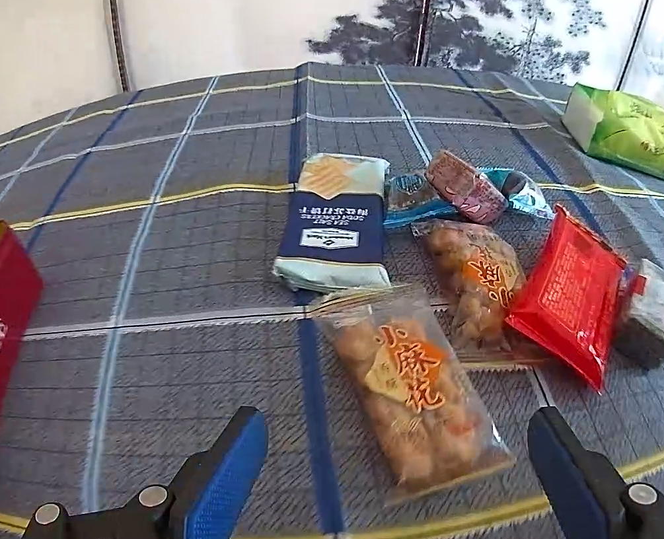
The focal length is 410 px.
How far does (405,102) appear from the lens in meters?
0.394

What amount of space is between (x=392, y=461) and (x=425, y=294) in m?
0.086

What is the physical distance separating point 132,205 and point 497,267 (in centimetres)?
25.1

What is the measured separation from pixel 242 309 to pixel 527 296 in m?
0.140

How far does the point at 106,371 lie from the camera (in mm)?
178

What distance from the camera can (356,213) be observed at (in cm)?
23.2

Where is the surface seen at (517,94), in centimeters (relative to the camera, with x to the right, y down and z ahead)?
(22.3, -22.7, 44.0)

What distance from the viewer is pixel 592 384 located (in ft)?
0.517

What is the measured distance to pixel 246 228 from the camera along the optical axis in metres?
0.249

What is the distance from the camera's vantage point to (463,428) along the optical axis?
13.8cm

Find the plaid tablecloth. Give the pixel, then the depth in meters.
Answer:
[151, 384], 0.174 meters

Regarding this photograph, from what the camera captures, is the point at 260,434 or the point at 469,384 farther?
the point at 469,384

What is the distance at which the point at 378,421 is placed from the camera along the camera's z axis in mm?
143

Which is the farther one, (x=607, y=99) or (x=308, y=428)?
(x=607, y=99)

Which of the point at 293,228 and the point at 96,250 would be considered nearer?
the point at 293,228

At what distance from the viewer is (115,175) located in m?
0.308

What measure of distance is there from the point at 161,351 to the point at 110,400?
3.7cm

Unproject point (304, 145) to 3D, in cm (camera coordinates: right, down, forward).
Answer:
(-2.4, -9.9, 31.7)
